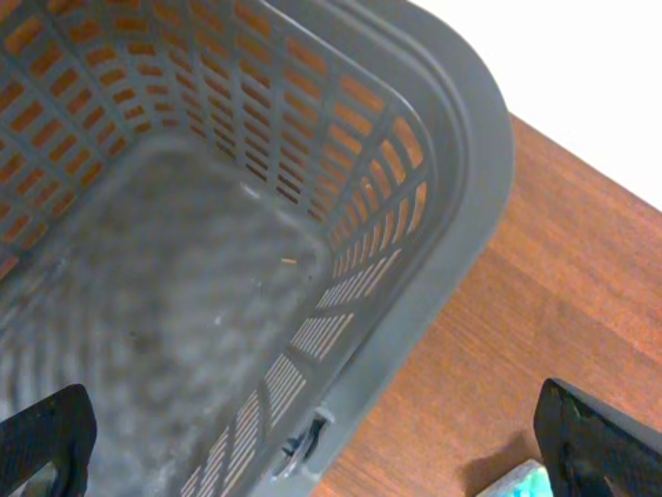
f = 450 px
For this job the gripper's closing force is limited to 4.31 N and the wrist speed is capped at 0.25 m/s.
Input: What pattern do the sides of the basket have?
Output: A grid of rectangular holes
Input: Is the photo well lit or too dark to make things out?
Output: It is well lit, and things are easy to make out.
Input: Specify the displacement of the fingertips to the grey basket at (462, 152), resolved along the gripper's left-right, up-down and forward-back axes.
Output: 5.1 centimetres right / 3.3 centimetres up / 8.7 centimetres forward
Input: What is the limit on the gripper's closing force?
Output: The gripper's closing force is limited to 4.31 N.
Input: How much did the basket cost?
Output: Can't tell from the photo
